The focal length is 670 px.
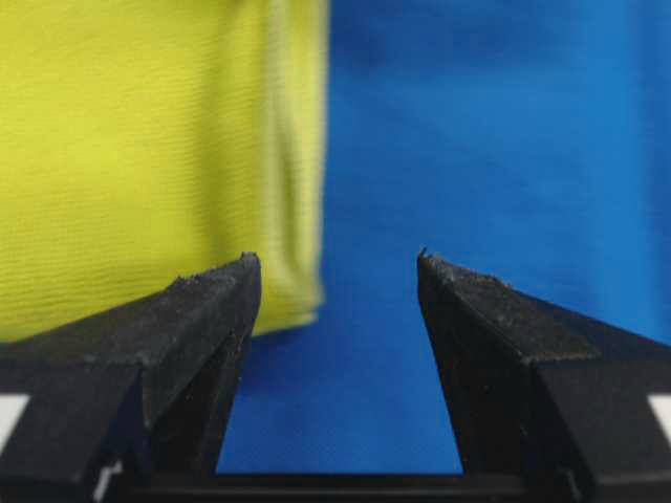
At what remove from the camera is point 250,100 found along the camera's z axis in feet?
0.663

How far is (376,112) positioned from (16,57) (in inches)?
4.67

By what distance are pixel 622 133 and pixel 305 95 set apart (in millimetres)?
105

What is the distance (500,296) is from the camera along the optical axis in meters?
0.125

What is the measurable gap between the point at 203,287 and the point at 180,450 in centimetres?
3.1

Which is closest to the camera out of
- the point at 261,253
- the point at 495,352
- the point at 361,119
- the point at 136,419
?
the point at 136,419

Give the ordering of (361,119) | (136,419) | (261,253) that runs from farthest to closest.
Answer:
(361,119) → (261,253) → (136,419)

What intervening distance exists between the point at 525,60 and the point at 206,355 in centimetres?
16.2

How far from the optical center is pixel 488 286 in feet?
0.434

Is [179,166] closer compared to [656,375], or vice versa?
[656,375]

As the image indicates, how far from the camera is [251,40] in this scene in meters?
0.207

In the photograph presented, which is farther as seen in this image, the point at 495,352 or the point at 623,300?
the point at 623,300

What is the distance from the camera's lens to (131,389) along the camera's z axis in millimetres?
87

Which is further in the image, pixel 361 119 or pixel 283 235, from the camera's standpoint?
pixel 361 119

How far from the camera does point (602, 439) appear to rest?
88mm

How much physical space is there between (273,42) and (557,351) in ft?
0.462

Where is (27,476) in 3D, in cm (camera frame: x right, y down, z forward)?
(-3.3, 2.6, 7.4)

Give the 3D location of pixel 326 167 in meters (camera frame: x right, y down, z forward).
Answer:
(0.001, -0.027, 0.221)

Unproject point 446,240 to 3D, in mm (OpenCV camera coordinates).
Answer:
(40, -2, 215)

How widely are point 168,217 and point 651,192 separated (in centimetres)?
15.4

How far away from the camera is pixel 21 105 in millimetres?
211

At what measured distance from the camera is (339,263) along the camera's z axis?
0.706 feet

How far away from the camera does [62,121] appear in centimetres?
21.1
